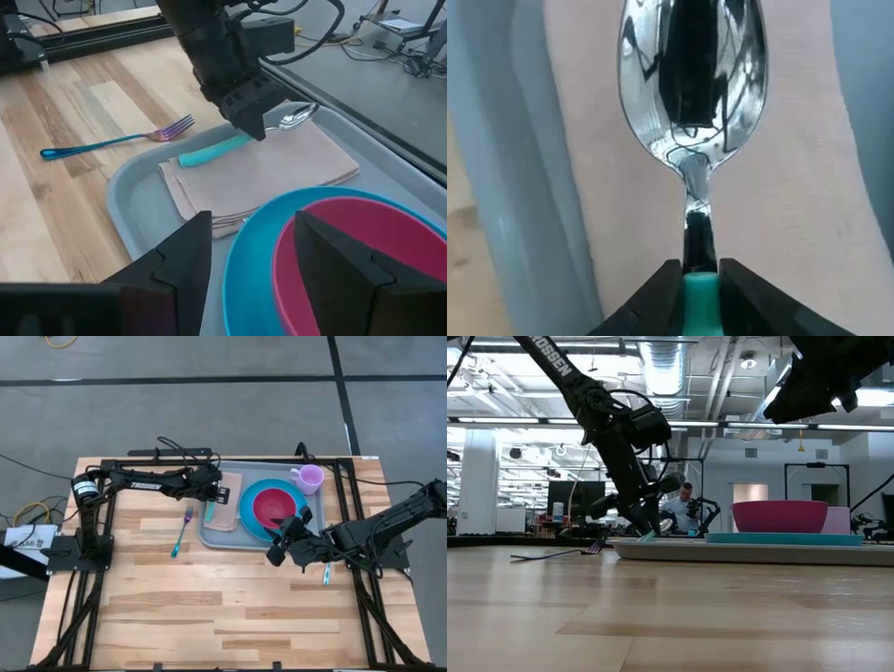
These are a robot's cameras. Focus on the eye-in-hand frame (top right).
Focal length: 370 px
[request] How much further along its pointing direction must the tool tip go to reach the level of the spoon seen at (691, 70)? (in centimetres) Leave out the unit.
[reply] 0.6
[request] Give the lateral move that would center the gripper on the spoon seen at (691, 70). (in centimetres) Leave out the unit. Positive means right.
[reply] -0.5
[request] In the gripper's frame of reference, is the spoon seen at (691, 70) up or down from the jaws' axis, and how much? (in centimetres) Leave out the unit. Positive means down.
[reply] -5.7
